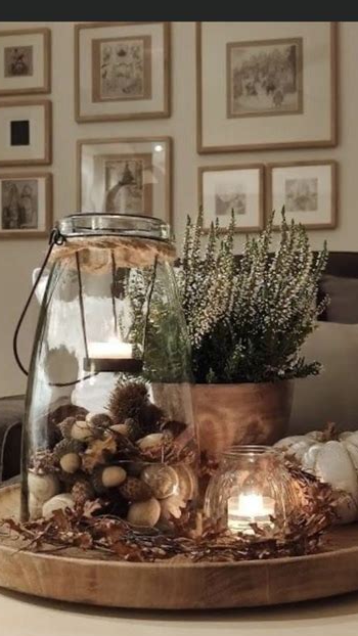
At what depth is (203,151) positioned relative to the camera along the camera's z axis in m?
2.93

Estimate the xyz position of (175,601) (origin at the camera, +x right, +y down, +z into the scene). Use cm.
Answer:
(0, 21, 61)

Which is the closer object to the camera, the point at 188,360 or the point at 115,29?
the point at 188,360

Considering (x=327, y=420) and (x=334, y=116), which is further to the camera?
(x=334, y=116)

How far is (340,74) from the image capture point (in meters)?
2.82

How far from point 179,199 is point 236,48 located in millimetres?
557

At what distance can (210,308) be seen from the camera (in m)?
0.88

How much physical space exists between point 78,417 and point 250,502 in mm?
169

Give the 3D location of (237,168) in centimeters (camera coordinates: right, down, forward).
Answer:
(20, -52, 290)

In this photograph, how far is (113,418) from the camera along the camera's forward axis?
0.72m

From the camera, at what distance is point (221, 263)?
0.92 meters

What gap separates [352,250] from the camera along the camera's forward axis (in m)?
2.80

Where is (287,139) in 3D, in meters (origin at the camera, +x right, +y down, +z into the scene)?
(0.37, -0.61, 2.86)

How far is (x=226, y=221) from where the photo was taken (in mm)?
2998

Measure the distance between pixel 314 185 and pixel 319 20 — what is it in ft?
1.83

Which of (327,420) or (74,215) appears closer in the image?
(74,215)

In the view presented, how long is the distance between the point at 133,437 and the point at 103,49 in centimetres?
258

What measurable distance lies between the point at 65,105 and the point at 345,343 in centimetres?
173

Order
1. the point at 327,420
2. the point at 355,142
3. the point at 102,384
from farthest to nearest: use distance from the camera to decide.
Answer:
the point at 355,142 > the point at 327,420 > the point at 102,384

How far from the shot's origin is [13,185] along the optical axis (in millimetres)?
3129

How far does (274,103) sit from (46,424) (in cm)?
234

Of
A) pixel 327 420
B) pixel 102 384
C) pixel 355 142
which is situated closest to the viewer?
pixel 102 384

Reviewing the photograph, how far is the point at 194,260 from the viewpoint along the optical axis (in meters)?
0.94
